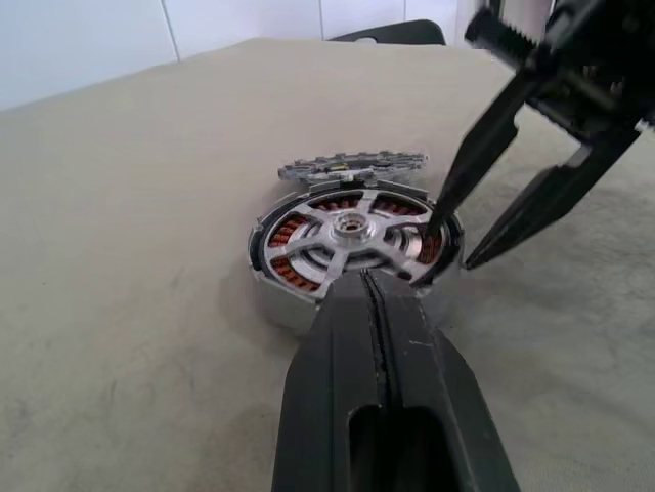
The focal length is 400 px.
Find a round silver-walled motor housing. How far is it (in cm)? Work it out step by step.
Pixel: (353, 231)
Edge pixels: (250, 263), (463, 247)
Size in the image = sqrt((463 - 250)**2 + (263 - 247)**2) = 214 px
Physical size ~ 8.9 cm
Depth = focal length * physical size / size in the image = 400 * 8.9 / 214 = 16.6 cm
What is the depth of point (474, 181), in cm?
16.8
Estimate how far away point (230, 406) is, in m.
0.143
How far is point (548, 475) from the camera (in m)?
0.111
